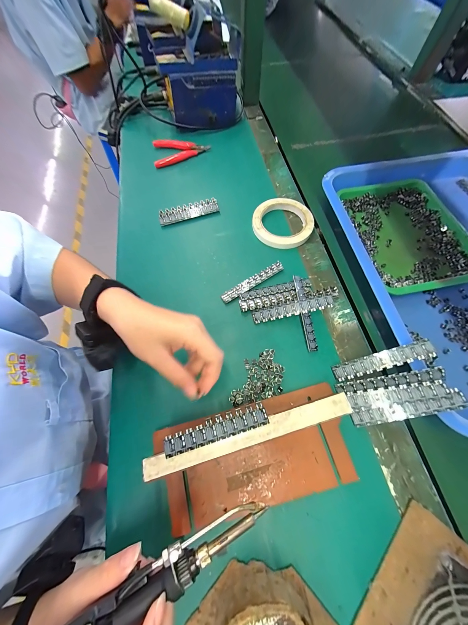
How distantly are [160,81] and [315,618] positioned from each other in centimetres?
88.5

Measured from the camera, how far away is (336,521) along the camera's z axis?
21.8 cm

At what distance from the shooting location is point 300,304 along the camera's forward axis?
0.295 metres

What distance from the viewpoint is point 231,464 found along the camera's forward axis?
0.775ft

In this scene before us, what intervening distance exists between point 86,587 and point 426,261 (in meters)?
0.533

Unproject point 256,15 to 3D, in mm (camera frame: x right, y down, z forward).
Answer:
(44, -582, 418)

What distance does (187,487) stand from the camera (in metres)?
0.229

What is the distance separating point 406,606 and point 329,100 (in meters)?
1.201

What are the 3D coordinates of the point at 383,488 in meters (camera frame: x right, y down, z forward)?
(0.161, 0.189, 0.229)

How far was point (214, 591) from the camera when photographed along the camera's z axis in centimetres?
20.1

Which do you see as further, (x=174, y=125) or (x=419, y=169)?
(x=174, y=125)

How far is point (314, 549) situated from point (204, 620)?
0.117 m

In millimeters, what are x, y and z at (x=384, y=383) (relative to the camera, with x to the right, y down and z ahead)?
(174, 82, 246)

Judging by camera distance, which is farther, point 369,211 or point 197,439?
point 369,211

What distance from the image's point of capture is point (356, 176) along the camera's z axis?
1.285 ft

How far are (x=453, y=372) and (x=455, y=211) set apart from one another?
0.308 m

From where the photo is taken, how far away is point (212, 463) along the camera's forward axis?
0.237 metres

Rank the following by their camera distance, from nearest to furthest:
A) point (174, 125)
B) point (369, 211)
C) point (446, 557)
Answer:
point (446, 557)
point (369, 211)
point (174, 125)

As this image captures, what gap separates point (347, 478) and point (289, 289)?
23.3cm

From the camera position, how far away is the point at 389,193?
394mm

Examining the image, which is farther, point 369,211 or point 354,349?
point 369,211

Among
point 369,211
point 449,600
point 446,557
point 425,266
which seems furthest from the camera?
point 369,211

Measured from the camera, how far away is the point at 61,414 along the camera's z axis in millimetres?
227
